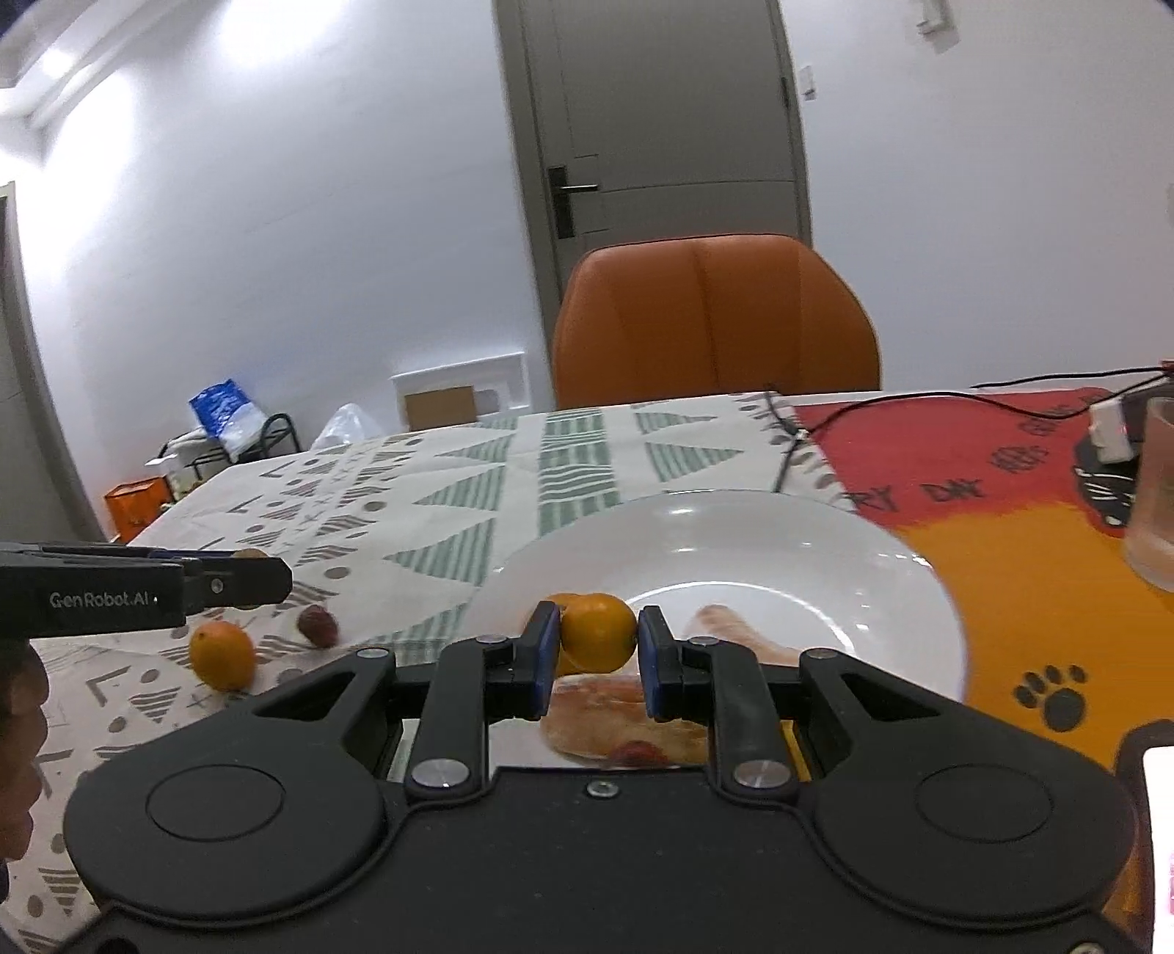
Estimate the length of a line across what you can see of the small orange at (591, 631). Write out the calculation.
Real size ≈ 2.0 cm
Endpoints: (589, 594), (595, 673)
Size in pixels = √((595 - 589)² + (673 - 594)²) = 79 px
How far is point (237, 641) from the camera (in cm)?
23.8
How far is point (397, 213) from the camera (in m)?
1.511
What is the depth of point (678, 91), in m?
1.344
